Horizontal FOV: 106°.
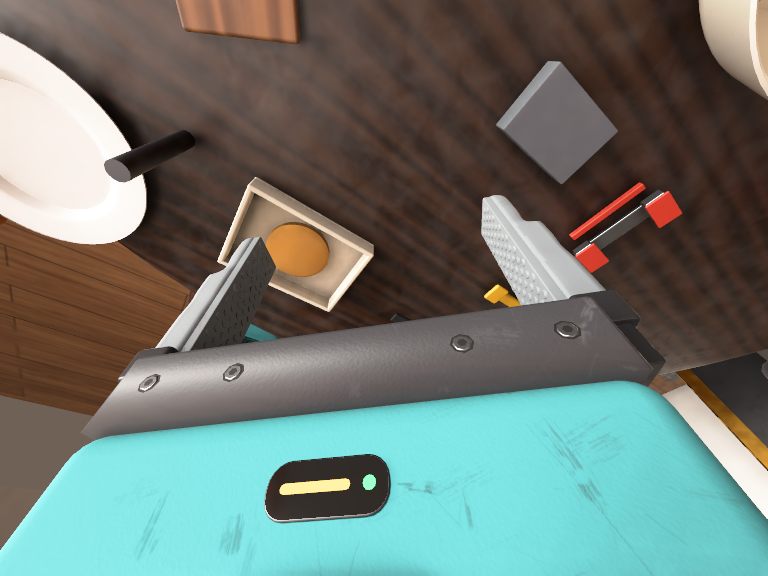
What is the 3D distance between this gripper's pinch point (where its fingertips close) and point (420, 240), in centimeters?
34.1

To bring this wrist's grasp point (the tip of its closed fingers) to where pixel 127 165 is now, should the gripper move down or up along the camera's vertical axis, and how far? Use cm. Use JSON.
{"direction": "up", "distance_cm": 8.9}

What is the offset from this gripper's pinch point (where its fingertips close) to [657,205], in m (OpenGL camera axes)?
(0.402, 0.092, -0.272)

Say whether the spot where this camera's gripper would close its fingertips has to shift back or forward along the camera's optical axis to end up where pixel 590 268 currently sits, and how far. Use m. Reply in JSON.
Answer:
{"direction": "forward", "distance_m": 0.341}

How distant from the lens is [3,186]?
401mm

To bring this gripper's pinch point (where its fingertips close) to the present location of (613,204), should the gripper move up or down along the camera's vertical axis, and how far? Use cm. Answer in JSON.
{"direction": "up", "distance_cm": 9.8}

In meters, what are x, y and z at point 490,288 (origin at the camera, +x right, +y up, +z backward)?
(0.201, -0.001, -0.549)

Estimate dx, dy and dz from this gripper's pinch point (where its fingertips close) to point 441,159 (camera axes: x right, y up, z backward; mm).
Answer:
(86, 150, -251)

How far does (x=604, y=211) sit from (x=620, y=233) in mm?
63

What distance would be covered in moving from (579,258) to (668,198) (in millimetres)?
132

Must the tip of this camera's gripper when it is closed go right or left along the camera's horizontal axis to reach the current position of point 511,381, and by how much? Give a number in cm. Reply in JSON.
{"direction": "right", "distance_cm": 2.9}

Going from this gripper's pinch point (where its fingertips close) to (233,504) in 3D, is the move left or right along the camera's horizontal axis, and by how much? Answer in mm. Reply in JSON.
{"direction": "left", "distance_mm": 16}

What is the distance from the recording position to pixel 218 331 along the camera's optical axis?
0.106 meters

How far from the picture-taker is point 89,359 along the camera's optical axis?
1.877 meters

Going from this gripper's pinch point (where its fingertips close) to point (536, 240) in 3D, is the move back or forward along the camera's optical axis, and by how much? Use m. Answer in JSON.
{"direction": "back", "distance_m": 0.047}

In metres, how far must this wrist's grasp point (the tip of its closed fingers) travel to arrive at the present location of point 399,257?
0.354

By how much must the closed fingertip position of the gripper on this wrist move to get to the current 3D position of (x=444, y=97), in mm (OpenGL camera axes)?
(80, 205, -206)

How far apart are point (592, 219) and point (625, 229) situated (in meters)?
0.067

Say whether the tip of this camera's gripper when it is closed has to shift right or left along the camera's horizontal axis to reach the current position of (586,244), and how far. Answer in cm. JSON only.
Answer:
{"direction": "right", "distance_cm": 33.4}

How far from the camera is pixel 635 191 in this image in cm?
42.2
